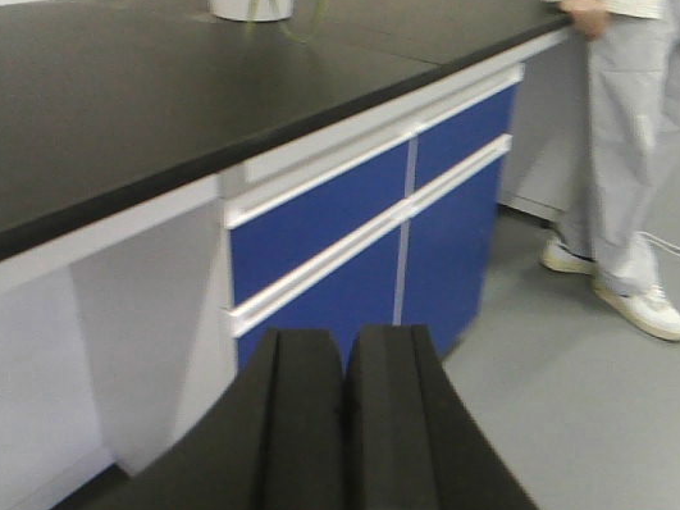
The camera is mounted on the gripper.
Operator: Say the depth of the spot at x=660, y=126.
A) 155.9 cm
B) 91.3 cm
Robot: A
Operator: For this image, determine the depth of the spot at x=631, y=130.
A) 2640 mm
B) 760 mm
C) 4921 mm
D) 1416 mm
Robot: D
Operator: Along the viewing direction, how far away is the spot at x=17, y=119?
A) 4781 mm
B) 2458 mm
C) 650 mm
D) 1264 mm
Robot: C
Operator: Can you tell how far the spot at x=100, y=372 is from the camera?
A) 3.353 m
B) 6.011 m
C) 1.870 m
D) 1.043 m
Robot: D
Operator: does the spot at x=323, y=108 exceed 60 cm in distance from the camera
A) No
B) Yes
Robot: B
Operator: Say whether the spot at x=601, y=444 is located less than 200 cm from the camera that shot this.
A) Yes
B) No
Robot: A
